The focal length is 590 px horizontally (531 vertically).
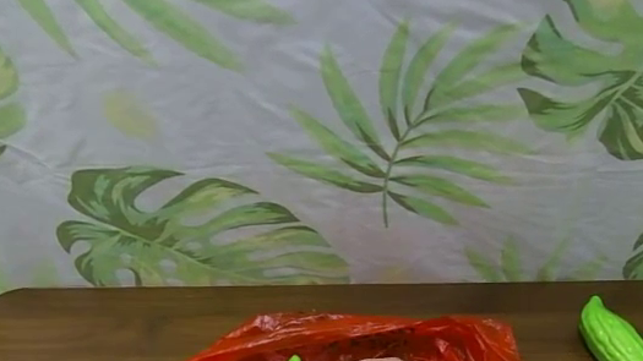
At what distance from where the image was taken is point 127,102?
544 millimetres

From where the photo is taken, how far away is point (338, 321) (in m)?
0.578

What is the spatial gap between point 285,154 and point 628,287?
1.481 ft

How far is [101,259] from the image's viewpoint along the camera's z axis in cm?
69.1

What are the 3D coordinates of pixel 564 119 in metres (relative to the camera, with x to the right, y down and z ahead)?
(0.207, -0.058, 0.502)

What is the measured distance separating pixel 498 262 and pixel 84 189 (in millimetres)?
434

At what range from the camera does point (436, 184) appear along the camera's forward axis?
0.573 meters

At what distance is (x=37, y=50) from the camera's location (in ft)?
1.734

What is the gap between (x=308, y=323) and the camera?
0.579 meters

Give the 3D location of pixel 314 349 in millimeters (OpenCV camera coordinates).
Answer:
(-8, 196, 602)

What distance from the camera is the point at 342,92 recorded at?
0.510m

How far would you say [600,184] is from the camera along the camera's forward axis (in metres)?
0.568

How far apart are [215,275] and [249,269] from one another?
0.042 m

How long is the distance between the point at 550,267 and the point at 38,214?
54.8 cm

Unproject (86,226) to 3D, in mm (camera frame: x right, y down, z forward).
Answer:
(-238, 57, 654)

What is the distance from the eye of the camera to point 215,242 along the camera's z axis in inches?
25.71
